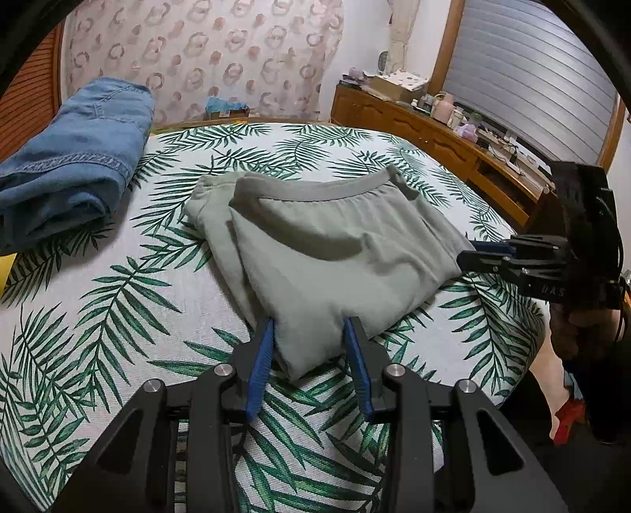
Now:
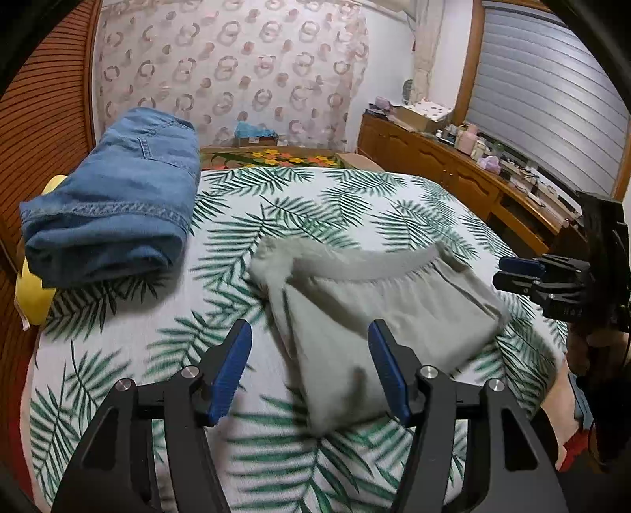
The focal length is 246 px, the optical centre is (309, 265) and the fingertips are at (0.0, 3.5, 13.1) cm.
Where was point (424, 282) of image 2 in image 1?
[383, 201]
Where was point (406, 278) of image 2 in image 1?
[362, 197]
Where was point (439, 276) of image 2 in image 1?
[399, 197]
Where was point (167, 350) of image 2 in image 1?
[99, 298]
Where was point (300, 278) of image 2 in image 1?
[244, 200]
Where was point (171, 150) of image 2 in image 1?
[124, 110]
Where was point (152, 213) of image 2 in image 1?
[92, 160]
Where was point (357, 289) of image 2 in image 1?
[308, 208]
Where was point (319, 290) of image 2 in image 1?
[265, 211]
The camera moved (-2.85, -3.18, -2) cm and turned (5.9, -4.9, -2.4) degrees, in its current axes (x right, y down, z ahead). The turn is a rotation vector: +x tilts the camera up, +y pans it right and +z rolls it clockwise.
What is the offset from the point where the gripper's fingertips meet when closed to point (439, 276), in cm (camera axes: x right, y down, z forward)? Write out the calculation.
Same point in image 1: (399, 197)
Lens distortion: too large to triangulate
Estimated depth ≈ 21.7 cm
Right of the camera ≈ 12.8 cm
Down from the camera ≈ 1.1 cm
Offset = (right, down, depth) - fingertips = (12.8, 1.1, 21.7) - (0.0, 3.5, 13.1) = (12.8, -2.4, 8.6) cm
Would closing now pinch that exact spot? no
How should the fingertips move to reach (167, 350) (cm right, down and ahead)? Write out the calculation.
Same point in image 1: (99, 298)
Lens distortion: too large to triangulate
Estimated depth ≈ 14.5 cm
Right of the camera ≈ -10.0 cm
Down from the camera ≈ 6.0 cm
Offset = (right, down, depth) - fingertips = (-10.0, 6.0, 14.5) - (0.0, 3.5, 13.1) = (-10.0, 2.5, 1.4) cm
Would closing now pinch that exact spot? no
